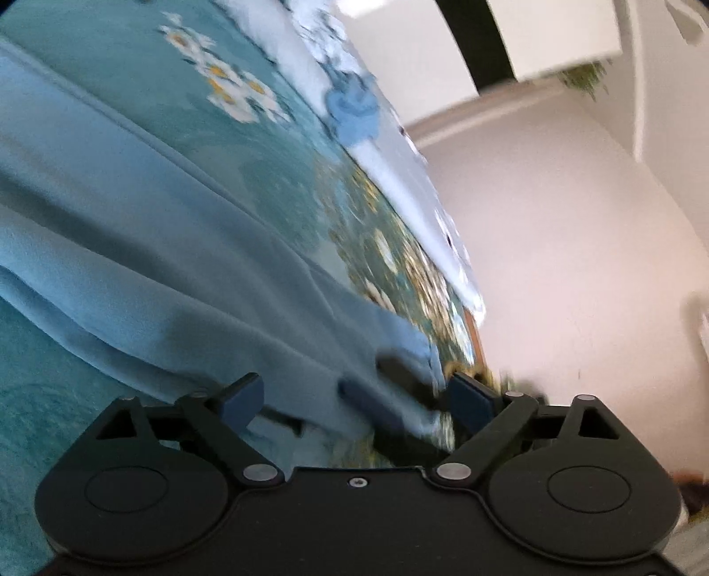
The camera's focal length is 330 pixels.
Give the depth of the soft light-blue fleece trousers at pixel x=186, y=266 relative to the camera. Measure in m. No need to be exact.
It's 0.16 meters away.

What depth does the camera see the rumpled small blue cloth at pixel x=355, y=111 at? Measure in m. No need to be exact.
Estimated at 0.50 meters.

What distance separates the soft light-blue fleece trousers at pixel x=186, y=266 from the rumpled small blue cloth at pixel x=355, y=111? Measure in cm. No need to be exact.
roughly 46 centimeters

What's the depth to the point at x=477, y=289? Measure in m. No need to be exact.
1.13 meters, roughly.

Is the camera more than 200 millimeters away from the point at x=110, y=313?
No

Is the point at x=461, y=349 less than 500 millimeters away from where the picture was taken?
No

